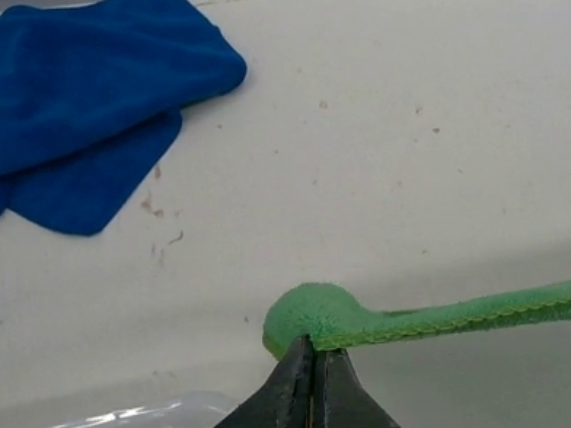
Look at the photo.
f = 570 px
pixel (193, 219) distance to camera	48.7 cm
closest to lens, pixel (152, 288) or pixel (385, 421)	pixel (385, 421)
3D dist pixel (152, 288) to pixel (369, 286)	17.3 cm
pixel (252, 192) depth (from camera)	49.7 cm
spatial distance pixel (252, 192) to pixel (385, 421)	41.6 cm
